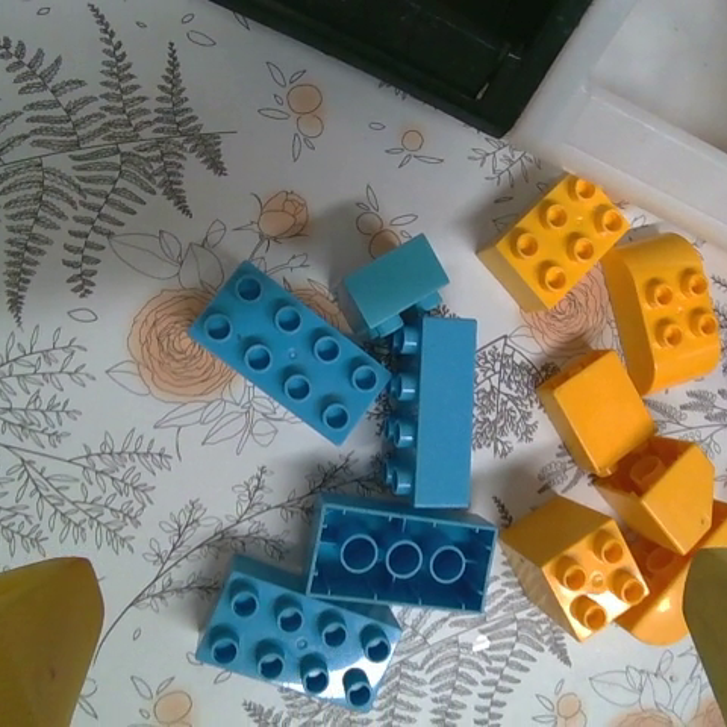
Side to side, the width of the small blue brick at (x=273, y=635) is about 0.030 m.
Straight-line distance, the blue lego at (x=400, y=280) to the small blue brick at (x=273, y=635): 0.125 m.
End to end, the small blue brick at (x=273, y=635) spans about 0.062 m.
